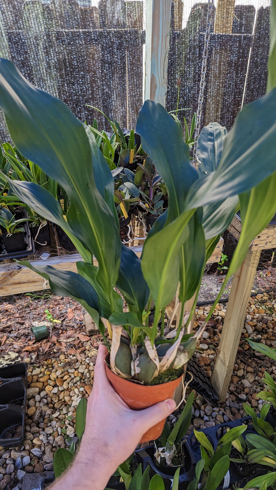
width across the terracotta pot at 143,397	134 mm
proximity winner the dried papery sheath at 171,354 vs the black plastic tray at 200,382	The dried papery sheath
